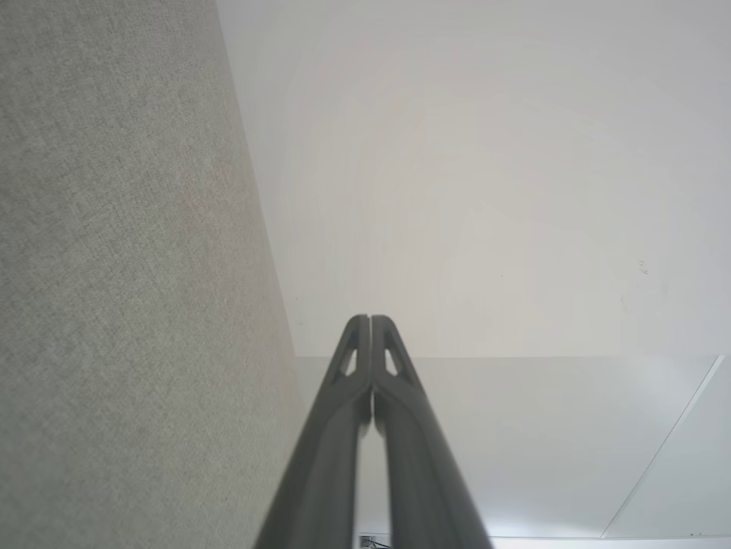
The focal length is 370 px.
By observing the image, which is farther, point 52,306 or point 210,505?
point 210,505

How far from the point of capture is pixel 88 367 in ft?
0.53

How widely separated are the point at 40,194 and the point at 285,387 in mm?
324

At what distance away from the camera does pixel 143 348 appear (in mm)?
194

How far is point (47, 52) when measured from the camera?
0.464 feet

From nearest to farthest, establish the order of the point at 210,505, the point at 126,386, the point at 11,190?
the point at 11,190 → the point at 126,386 → the point at 210,505

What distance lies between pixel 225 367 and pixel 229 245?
0.09m

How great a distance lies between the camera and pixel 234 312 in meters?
0.30

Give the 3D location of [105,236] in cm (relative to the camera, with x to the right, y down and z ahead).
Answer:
(-11.9, -1.7, 17.0)

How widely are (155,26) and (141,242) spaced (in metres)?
0.13

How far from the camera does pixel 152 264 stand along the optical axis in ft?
0.66

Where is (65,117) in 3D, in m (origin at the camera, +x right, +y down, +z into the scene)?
(-0.123, -0.065, 0.150)

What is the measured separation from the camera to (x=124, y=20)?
0.18 metres

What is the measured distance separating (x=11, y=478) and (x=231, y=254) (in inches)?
7.43

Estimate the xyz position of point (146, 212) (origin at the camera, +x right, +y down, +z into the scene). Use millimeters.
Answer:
(-116, -33, 198)

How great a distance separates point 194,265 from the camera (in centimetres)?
24.2

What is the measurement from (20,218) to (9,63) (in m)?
0.06

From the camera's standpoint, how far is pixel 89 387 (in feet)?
0.53

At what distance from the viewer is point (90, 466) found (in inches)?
6.42

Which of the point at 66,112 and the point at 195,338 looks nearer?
the point at 66,112

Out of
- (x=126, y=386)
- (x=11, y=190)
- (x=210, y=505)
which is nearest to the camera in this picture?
(x=11, y=190)

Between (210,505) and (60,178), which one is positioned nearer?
(60,178)

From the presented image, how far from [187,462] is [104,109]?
204mm
